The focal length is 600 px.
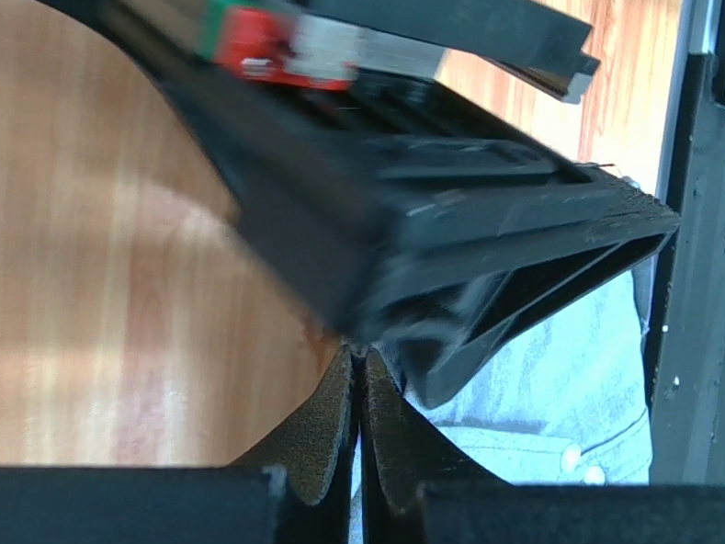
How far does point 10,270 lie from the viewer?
0.175 metres

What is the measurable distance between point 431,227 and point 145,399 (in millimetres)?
164

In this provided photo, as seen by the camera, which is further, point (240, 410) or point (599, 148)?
point (599, 148)

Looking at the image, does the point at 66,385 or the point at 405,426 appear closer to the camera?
the point at 405,426

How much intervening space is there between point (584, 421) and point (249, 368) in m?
0.160

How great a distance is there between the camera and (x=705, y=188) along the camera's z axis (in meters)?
0.354

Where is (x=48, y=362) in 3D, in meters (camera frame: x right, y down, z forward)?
(-0.097, 0.028, 0.182)

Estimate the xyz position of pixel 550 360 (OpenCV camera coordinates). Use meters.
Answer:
(0.084, 0.040, 0.266)

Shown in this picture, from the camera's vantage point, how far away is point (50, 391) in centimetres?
18.3

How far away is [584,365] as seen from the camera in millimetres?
275

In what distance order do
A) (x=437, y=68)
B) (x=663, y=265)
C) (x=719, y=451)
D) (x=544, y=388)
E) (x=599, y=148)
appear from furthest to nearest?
(x=719, y=451)
(x=663, y=265)
(x=599, y=148)
(x=544, y=388)
(x=437, y=68)

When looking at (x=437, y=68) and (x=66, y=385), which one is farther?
(x=66, y=385)

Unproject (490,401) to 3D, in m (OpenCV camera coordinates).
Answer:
(0.054, 0.055, 0.252)

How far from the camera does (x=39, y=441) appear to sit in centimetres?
18.2

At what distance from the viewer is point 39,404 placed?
182mm

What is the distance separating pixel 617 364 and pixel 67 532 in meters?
0.290

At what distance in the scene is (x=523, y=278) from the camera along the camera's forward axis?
0.130 meters

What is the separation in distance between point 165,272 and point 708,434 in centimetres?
35.8

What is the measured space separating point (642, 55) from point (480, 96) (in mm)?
117

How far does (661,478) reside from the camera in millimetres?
362

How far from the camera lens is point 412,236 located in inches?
2.40

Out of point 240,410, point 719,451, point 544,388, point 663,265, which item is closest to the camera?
point 240,410
